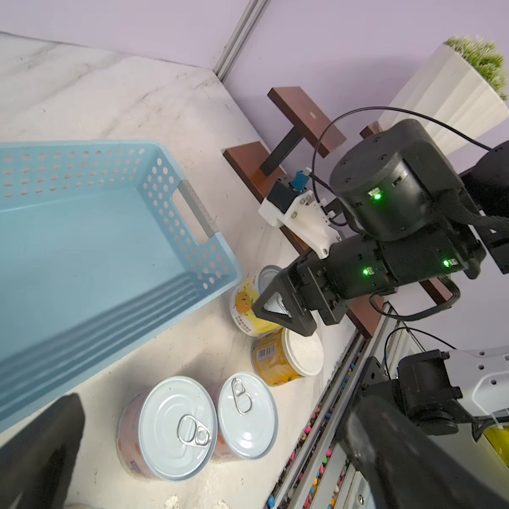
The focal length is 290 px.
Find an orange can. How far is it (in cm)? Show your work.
Pixel: (288, 354)
Opposite edges: (252, 364), (322, 345)
Apparent span = sqrt((322 - 252)^2 + (364 - 345)^2) = 73 px
Physical span ≈ 9.6 cm
Depth = focal length * physical span / apparent span = 290 * 9.6 / 73 = 38.1 cm
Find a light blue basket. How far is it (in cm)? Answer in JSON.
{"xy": [30, 258], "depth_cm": 30.3}
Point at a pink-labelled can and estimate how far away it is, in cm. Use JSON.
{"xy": [243, 396], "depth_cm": 29.9}
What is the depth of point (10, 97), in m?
0.39
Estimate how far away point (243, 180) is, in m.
0.62
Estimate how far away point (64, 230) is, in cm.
33.9
